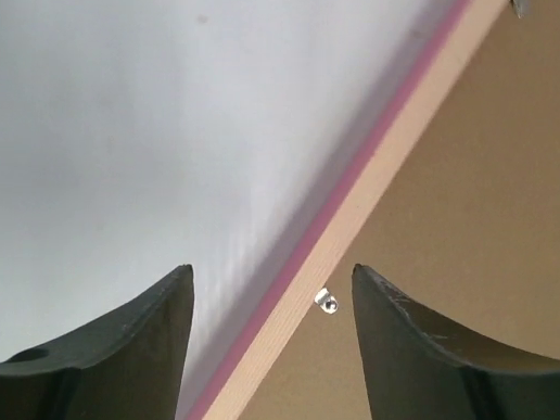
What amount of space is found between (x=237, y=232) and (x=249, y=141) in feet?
0.142

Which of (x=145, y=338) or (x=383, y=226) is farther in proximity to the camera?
(x=383, y=226)

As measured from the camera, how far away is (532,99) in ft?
0.748

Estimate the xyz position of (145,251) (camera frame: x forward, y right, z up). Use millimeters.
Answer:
(195, -62, -19)

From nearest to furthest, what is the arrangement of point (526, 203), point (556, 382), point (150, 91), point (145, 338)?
point (556, 382), point (145, 338), point (150, 91), point (526, 203)

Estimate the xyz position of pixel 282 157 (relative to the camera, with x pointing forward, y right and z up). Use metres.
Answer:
(0.203, 0.001, 0.025)

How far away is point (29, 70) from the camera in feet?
0.568

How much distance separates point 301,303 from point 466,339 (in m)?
0.134

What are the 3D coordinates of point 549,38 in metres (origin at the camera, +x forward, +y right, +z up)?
(0.224, 0.142, 0.090)

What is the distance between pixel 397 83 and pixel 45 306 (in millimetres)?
197

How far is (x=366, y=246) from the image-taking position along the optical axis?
0.726ft

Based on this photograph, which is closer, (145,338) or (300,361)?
(145,338)

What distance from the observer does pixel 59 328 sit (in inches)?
7.49

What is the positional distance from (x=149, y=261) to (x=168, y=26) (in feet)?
0.340

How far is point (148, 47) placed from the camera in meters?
0.182

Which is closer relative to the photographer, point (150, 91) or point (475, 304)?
point (150, 91)

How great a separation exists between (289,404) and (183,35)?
18.9 cm

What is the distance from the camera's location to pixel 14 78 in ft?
0.565

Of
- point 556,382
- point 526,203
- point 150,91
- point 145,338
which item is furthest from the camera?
point 526,203

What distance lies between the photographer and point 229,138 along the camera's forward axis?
0.196m

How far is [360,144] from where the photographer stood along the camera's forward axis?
211 millimetres

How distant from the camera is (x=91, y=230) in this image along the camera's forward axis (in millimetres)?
188

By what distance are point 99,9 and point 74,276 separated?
0.376 feet
